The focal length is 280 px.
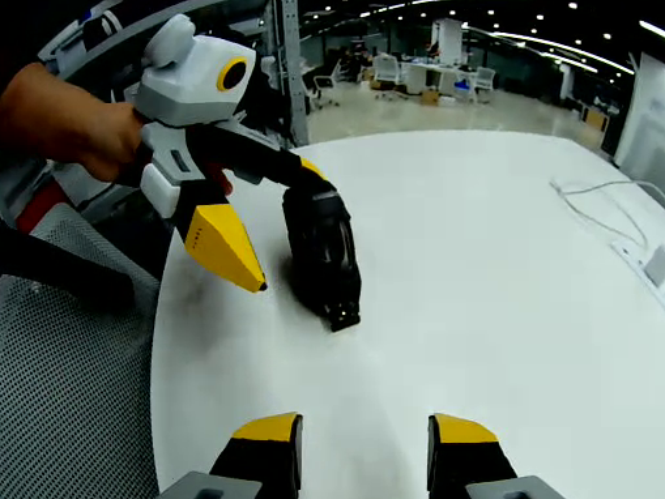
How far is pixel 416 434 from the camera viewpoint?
0.446 feet

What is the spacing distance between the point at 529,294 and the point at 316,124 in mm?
2975

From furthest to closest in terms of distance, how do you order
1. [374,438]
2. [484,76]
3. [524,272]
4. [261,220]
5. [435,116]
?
[484,76], [435,116], [261,220], [524,272], [374,438]

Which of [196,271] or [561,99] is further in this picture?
[561,99]

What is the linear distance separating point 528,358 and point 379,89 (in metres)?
4.675

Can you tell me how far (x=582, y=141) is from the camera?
235.0 cm

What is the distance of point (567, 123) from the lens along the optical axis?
9.467 feet

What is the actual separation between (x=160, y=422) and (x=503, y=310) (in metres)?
0.293

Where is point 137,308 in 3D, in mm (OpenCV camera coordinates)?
(-211, 56, 239)

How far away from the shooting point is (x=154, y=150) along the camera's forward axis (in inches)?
4.43

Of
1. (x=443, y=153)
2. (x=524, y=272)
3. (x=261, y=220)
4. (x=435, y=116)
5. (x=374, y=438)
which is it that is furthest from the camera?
(x=435, y=116)

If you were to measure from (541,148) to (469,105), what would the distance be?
3.707m

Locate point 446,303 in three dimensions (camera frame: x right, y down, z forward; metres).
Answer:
(0.090, 0.043, 0.205)

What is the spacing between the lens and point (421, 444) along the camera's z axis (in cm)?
13.0

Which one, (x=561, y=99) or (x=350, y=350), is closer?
(x=350, y=350)

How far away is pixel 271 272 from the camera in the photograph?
0.255 metres

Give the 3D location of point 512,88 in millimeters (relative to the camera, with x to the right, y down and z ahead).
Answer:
(3234, -3209, 3767)

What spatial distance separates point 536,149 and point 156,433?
72.9 cm

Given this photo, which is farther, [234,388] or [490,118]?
[490,118]

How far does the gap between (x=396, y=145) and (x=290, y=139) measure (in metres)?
0.854

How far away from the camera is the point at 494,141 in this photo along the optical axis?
0.461 meters

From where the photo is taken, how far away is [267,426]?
0.274ft

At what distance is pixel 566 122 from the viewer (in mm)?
2918
